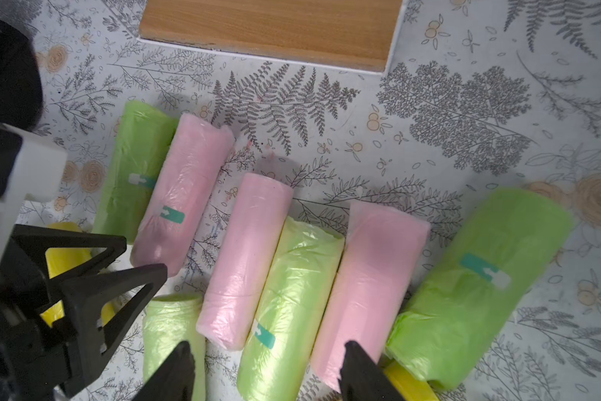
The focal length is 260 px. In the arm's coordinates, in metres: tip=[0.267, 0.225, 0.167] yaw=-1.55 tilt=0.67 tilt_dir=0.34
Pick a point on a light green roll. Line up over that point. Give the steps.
Light green roll: pixel (291, 309)
Spot straight below the gripper: (302, 304)
Error right in the picture ≈ -0.008 m
Error up in the picture ≈ -0.003 m
Picture right, in the arm's axes = (cos(yaw), sin(yaw)) = (cos(-1.55), sin(-1.55)) = (0.021, -1.000)
Picture up, in the arm's axes = (-sin(yaw), cos(yaw)) = (1.000, 0.021)
Move = error right * picture right + error up * picture up = -0.008 * (0.021, -1.000) + (-0.003) * (1.000, 0.021) = (-0.003, 0.008) m
New position = tip + move = (0.267, 0.225) + (-0.003, 0.008) = (0.264, 0.233) m
Length of the move = sqrt((-0.003)^2 + 0.008^2) = 0.009 m
Lined up before moving (within 0.02 m)? 0.009 < 0.02, so yes
